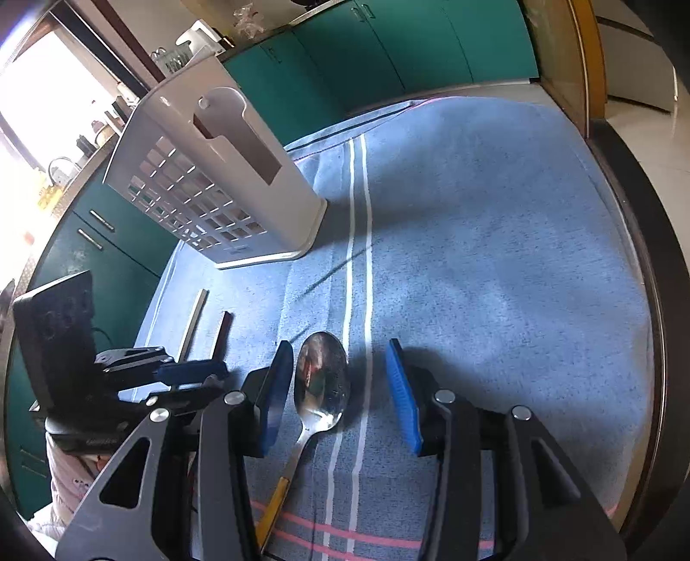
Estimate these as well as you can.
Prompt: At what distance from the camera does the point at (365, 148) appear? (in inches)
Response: 9.0 in.

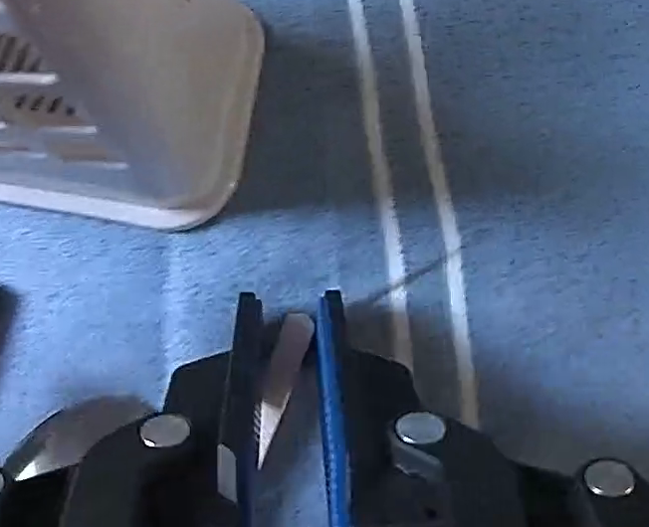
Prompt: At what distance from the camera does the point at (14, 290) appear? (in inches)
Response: 5.5 in.

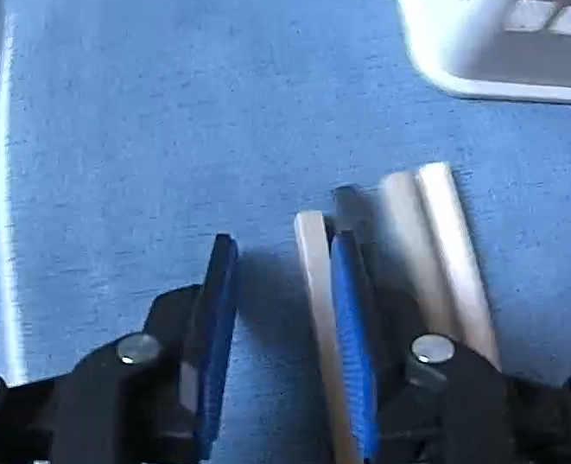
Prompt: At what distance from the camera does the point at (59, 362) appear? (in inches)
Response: 4.8 in.

